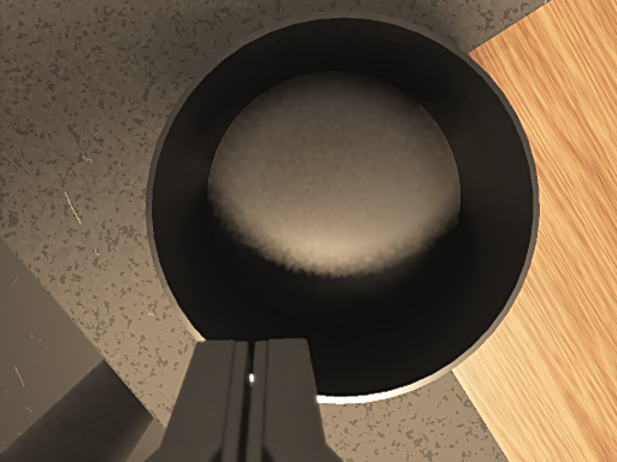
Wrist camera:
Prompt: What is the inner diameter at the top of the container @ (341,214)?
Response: 13cm.

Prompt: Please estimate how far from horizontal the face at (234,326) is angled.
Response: 88°.

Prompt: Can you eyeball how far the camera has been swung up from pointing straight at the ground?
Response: 6°.

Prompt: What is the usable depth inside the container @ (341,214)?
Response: 8cm.

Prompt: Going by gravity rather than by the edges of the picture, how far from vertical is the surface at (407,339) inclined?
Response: 2°.

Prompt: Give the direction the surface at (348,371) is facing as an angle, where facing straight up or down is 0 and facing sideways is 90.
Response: 89°.

